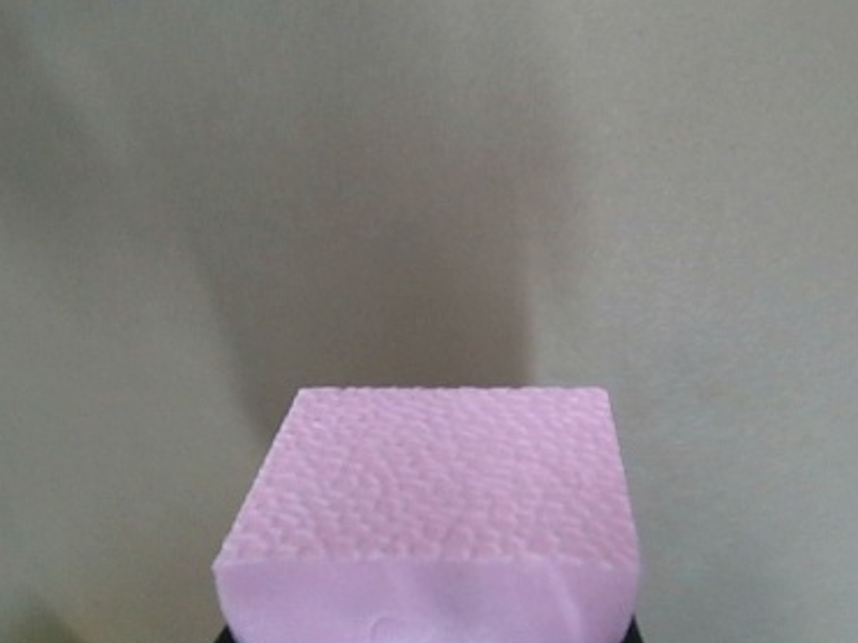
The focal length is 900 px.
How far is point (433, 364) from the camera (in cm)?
22.9
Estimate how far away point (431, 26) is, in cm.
20.8
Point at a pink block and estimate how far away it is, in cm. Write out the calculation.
Pixel: (429, 560)
Edges: (230, 624), (627, 624)
Size in pixels = 627 - 230 = 397 px
Actual size ≈ 5.7 cm
Distance from the camera = focal length × actual size / size in pixels = 900 × 5.7 / 397 = 12.9 cm
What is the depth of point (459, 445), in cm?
15.0
